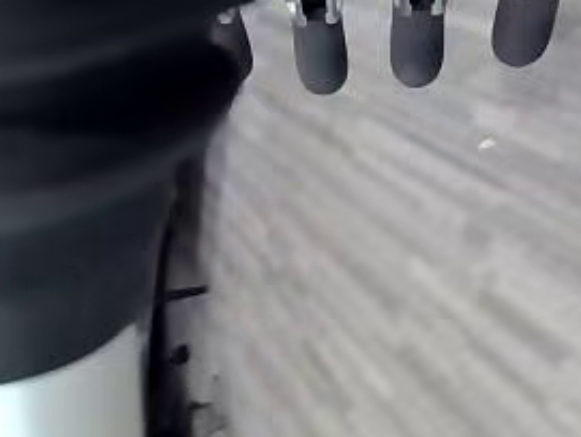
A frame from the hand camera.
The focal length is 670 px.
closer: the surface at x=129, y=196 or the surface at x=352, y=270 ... The surface at x=129, y=196
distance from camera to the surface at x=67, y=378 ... 8.8 centimeters
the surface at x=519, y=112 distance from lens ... 88.0 centimeters
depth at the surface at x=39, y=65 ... 6.0 centimeters
